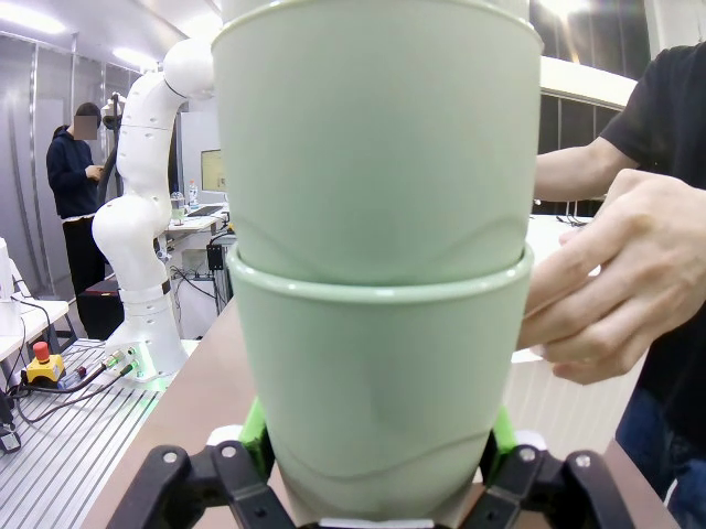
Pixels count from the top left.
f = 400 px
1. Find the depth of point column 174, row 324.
Roughly 83.3 centimeters
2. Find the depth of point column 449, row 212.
Roughly 6.6 centimeters
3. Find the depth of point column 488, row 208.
Roughly 6.9 centimeters
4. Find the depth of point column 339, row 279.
Roughly 7.0 centimeters
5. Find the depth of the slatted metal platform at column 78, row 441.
Roughly 57.6 centimeters
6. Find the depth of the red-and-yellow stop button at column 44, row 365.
Roughly 71.1 centimeters
